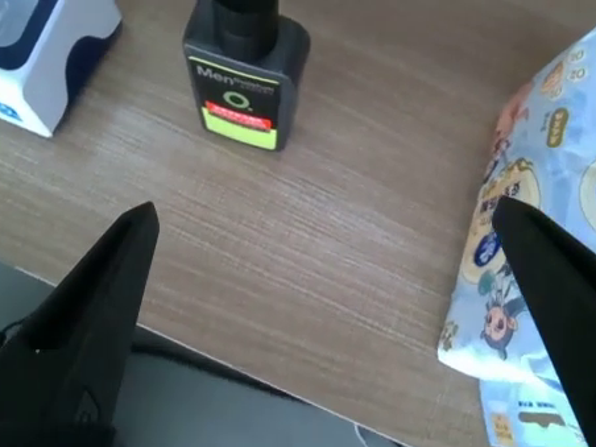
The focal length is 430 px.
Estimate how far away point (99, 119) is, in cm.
31.4
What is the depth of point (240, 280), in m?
0.303
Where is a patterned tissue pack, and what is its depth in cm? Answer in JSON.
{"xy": [588, 226], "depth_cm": 22.5}
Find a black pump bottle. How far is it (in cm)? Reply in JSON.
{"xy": [243, 86], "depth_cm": 24.4}
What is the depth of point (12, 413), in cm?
6.3
